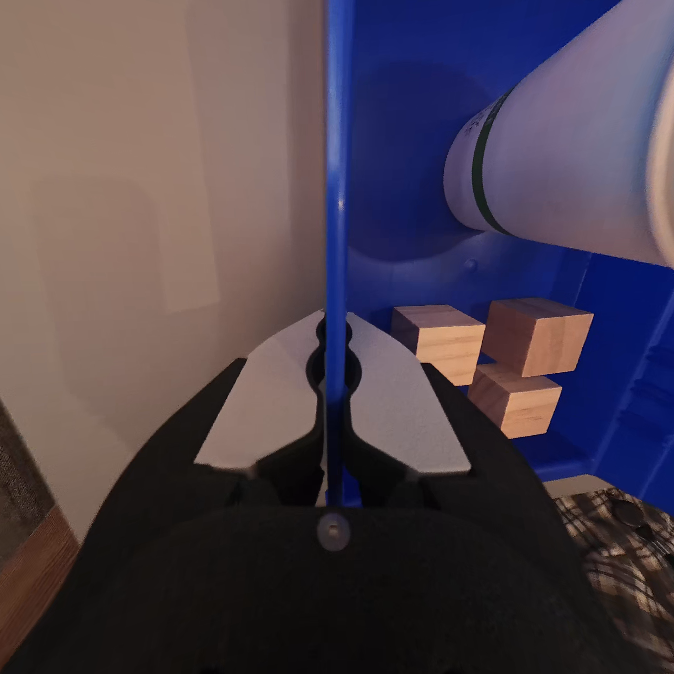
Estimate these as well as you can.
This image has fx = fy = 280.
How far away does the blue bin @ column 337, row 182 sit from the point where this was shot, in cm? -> Somewhere near 6.8 centimetres.
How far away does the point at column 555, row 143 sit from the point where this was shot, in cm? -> Somewhere near 8.4 centimetres.
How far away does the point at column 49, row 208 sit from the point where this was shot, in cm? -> Somewhere near 13.3 centimetres.
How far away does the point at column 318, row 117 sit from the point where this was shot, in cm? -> Somewhere near 13.9 centimetres.
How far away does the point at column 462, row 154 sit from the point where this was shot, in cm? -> Somewhere near 13.4 centimetres.
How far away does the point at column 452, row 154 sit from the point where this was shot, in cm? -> Somewhere near 14.5 centimetres.
